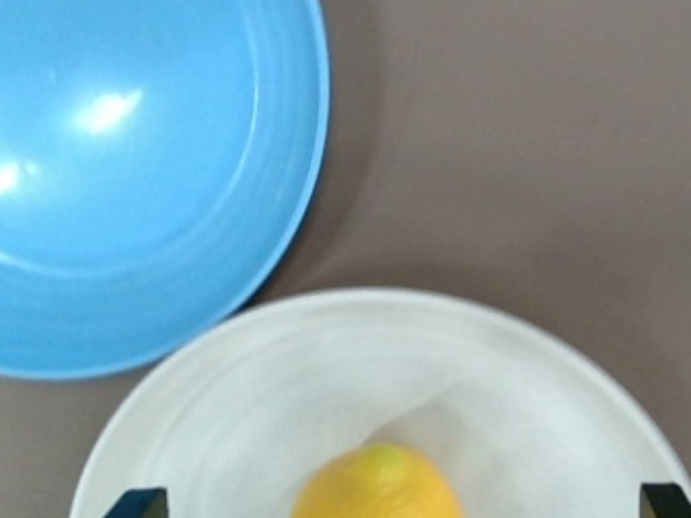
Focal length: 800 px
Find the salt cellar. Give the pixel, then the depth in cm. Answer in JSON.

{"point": null, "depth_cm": null}

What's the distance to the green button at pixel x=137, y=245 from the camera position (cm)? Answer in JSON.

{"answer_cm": null}

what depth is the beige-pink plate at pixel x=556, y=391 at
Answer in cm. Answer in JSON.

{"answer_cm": 26.5}

